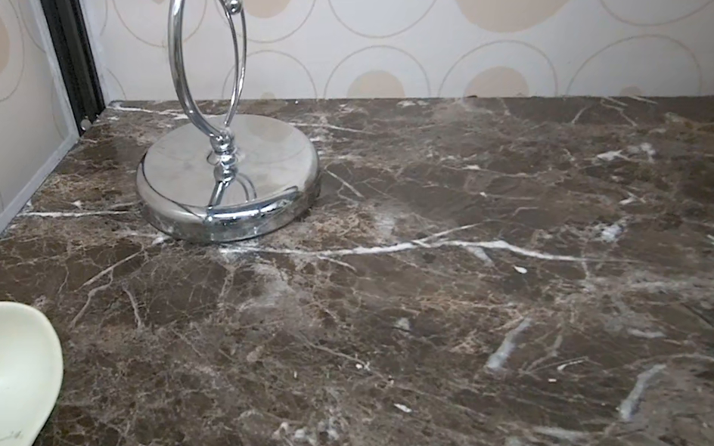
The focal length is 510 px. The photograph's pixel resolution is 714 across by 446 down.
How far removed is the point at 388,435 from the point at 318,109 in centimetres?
31.6

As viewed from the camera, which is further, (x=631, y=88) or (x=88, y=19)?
(x=631, y=88)

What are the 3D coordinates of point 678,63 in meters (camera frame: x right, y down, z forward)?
(0.267, -0.134, 0.545)

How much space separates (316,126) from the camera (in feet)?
1.53

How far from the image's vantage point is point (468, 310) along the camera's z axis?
314 mm

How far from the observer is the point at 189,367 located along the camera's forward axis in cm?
26.3

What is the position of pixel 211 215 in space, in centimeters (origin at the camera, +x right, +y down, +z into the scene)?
(-10.0, -0.4, 33.7)

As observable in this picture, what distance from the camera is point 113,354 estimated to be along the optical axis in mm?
264

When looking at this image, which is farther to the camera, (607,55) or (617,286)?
(607,55)

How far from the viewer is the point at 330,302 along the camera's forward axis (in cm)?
30.8

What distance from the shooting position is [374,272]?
330mm

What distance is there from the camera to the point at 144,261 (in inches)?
12.63

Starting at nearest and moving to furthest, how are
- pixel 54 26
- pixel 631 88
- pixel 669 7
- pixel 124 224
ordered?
pixel 124 224 < pixel 54 26 < pixel 669 7 < pixel 631 88

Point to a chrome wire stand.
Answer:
[226, 178]

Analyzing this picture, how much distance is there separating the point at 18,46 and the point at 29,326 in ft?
1.11

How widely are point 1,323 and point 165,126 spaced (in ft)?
0.94

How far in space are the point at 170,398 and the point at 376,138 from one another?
277 millimetres

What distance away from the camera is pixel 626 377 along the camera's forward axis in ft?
0.95
